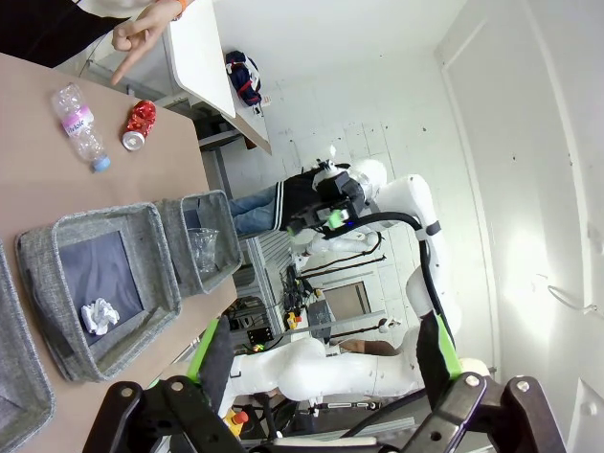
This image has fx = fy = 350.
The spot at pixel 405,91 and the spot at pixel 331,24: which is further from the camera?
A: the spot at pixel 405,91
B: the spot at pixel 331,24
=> A
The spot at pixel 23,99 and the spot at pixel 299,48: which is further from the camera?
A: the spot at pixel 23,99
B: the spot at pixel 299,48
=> B
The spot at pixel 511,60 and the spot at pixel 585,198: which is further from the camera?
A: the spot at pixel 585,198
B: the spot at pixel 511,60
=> B
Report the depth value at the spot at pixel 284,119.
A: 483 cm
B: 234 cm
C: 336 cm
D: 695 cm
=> C
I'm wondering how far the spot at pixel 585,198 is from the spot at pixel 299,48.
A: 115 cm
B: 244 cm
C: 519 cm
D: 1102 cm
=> B
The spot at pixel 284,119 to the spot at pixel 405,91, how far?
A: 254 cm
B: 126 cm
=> B
